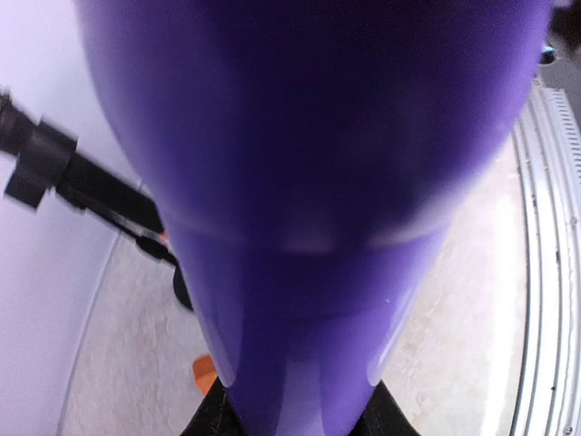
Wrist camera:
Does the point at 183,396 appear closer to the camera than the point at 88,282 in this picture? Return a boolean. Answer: true
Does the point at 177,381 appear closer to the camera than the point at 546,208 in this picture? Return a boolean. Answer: false
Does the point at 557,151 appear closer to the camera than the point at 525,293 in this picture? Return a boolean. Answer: false
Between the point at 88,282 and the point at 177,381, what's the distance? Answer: roughly 306 millimetres
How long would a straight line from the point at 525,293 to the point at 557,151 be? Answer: roughly 242 millimetres
